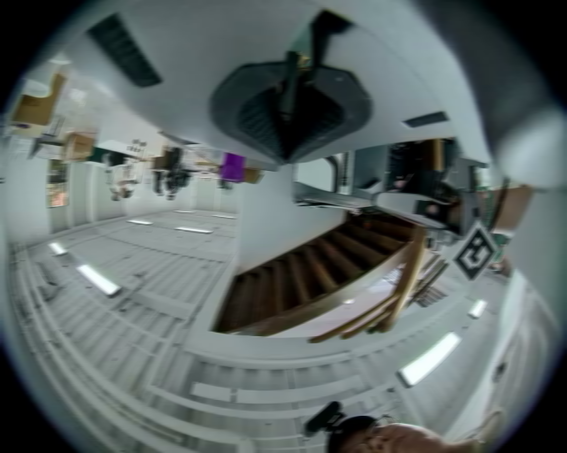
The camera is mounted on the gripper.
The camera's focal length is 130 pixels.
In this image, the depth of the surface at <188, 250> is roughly 286 cm.
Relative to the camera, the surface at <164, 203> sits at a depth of 469 cm.
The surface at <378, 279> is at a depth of 104 cm.
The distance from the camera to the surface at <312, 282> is 140 cm.
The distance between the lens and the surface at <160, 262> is 226 cm.
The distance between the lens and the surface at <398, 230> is 133 cm.
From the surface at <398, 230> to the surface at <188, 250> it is 405 cm.
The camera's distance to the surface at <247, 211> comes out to 217 cm.
